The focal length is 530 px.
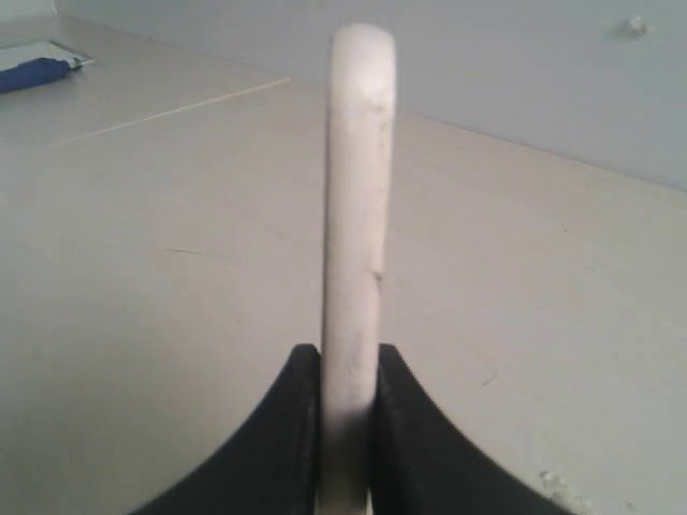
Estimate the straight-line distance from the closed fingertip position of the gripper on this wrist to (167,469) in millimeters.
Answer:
187

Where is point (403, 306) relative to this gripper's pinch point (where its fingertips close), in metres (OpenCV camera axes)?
(0.040, 0.013, 0.236)

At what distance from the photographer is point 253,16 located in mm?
874

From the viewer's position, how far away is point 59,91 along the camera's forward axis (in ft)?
2.91

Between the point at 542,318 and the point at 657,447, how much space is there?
0.323ft

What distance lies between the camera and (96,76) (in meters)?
0.96

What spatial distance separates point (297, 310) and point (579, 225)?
0.776 ft

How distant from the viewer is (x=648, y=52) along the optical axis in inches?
17.38

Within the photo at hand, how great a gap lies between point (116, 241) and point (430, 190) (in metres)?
0.28

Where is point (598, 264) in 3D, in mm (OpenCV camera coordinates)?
(183, 20, 381)

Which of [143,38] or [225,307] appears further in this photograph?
[143,38]

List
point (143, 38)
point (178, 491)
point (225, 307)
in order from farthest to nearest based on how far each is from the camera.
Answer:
point (143, 38)
point (225, 307)
point (178, 491)

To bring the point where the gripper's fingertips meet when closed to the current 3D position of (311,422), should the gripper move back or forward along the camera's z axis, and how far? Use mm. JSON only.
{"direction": "back", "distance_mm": 29}

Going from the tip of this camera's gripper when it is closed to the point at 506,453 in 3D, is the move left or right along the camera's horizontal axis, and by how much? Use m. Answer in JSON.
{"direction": "right", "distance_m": 0.078}

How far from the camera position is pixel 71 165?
23.99 inches

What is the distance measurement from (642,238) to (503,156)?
0.18 metres

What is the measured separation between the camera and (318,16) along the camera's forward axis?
0.75 m

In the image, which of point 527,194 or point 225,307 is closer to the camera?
point 225,307

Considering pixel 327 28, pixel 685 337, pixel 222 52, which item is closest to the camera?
pixel 685 337

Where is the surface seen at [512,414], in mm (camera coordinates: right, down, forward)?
(89, 93, 277)

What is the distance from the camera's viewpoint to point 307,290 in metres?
0.38

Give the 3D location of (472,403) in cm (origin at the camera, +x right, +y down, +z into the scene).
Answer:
(7.0, 9.0, 28.5)

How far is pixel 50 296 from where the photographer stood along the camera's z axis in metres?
0.40

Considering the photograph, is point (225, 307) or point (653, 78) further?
point (653, 78)

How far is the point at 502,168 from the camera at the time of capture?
1.708ft

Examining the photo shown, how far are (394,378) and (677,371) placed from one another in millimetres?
266

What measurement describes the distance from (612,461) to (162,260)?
0.33m
